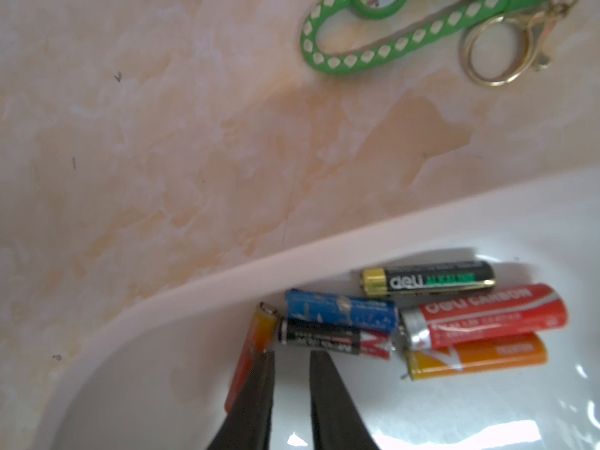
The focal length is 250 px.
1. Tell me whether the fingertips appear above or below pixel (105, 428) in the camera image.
above
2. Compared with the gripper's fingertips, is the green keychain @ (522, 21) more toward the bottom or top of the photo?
top
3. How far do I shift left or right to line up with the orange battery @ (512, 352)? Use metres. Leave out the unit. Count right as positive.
0.077
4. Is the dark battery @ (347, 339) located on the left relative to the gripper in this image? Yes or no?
no
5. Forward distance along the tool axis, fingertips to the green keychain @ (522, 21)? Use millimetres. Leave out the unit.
53
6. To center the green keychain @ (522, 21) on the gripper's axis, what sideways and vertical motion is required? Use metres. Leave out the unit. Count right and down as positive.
0.086, -0.108
